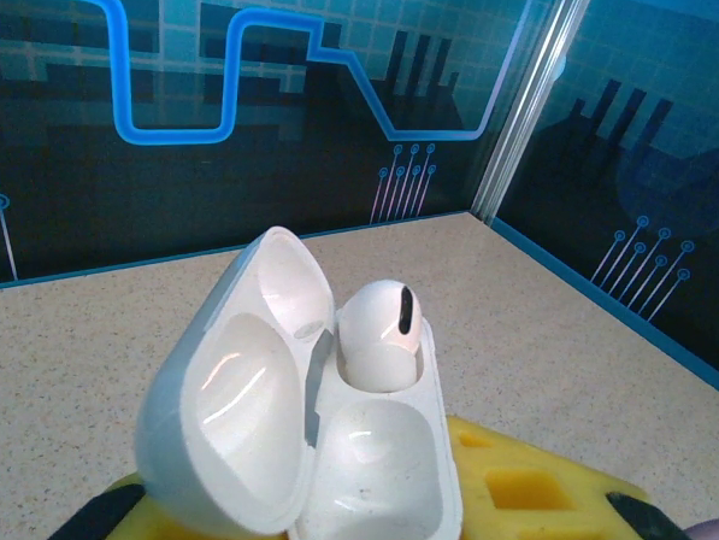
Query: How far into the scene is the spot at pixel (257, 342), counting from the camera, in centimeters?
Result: About 6.5 centimeters from the camera.
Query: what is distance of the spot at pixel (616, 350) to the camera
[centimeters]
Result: Close to 65.0 centimeters.
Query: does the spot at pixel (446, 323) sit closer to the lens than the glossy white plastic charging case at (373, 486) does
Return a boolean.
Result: false
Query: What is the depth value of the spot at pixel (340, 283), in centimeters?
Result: I'd say 63.1 centimeters.
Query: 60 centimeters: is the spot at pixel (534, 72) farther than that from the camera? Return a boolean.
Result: true
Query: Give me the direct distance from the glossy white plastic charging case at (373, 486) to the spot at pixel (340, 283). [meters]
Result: 0.570 meters or so.
